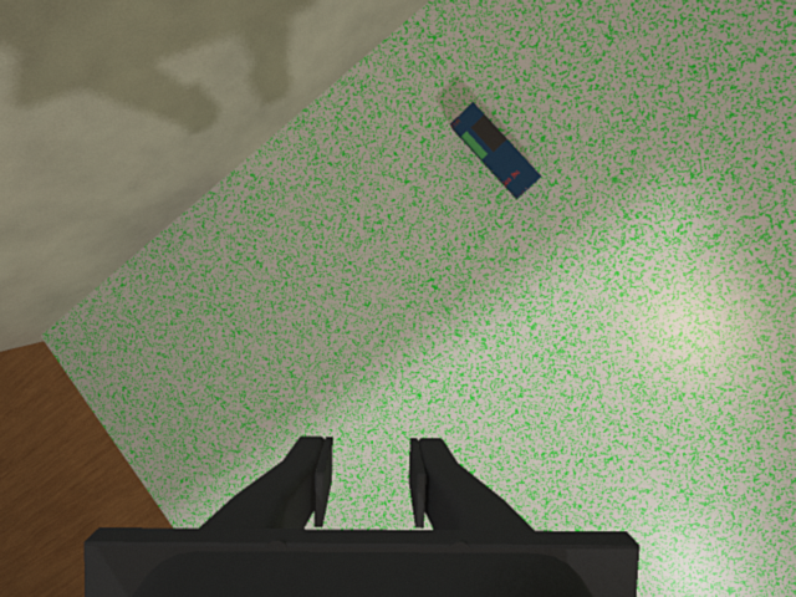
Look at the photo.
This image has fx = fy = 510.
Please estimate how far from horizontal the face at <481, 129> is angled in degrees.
Roughly 0°.
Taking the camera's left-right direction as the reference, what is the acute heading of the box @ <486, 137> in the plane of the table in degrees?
Roughly 47°.
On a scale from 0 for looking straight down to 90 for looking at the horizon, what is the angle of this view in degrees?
Roughly 14°.
